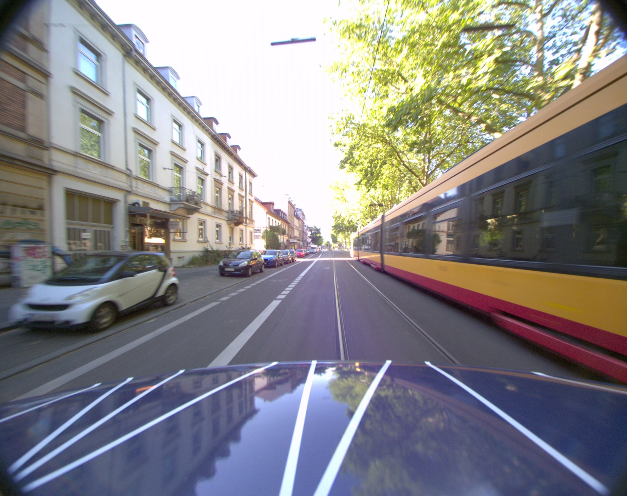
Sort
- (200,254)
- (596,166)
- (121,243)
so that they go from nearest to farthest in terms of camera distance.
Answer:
(596,166)
(121,243)
(200,254)

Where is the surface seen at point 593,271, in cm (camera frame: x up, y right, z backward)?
(-22, 291, -230)

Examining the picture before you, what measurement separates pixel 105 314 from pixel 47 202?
7.87 m

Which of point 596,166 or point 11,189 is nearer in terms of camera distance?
point 596,166

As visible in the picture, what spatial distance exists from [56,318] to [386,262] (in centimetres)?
1064

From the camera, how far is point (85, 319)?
159 inches

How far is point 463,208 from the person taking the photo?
438 cm

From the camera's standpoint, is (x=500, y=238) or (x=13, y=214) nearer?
(x=500, y=238)

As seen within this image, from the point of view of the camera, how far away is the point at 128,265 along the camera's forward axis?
5086 millimetres

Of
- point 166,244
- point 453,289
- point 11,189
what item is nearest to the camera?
point 453,289

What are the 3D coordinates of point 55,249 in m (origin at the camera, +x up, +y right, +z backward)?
(0.04, -10.05, -8.55)

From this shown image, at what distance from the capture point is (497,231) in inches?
134

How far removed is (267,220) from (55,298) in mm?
35803

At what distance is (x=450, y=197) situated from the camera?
4888mm

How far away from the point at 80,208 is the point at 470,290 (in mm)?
14539

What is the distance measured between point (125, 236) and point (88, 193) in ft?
8.01

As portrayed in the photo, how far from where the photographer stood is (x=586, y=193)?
161 inches

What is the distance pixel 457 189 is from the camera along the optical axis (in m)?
4.61

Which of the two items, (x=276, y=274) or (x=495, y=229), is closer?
(x=495, y=229)

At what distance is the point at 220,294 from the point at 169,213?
9.83m

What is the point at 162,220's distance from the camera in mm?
14281

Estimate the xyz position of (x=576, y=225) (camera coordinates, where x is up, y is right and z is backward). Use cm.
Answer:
(53, 558, -470)

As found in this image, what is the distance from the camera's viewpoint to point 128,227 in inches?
464
